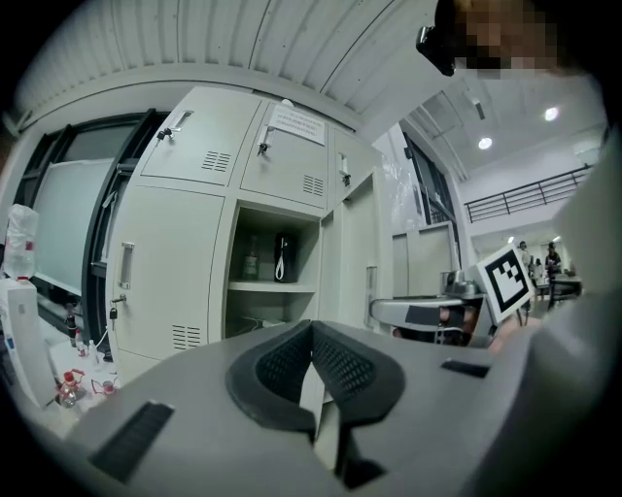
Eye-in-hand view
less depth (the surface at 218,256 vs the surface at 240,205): The surface at 218,256
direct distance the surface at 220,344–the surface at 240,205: 36.3 centimeters
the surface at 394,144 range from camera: 170.4 centimeters
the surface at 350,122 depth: 122.1 centimeters
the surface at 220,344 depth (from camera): 6.6 centimeters
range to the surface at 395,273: 50.7 centimeters
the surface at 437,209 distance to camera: 279.1 centimeters
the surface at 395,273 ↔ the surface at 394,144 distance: 221.2 centimeters
